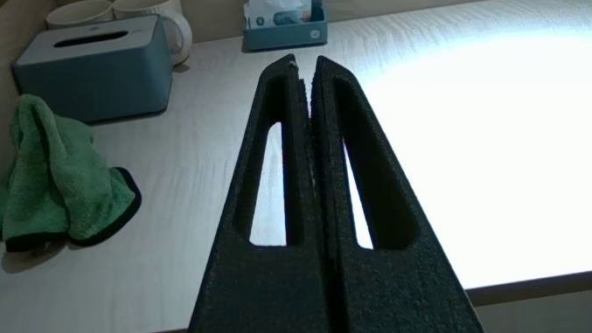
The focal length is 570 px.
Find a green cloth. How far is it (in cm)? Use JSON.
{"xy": [64, 197], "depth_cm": 48.9}
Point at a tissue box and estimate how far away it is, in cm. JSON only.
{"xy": [95, 66], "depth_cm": 63.8}
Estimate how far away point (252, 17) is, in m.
0.801
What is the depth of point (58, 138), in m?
0.499
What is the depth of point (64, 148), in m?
0.501
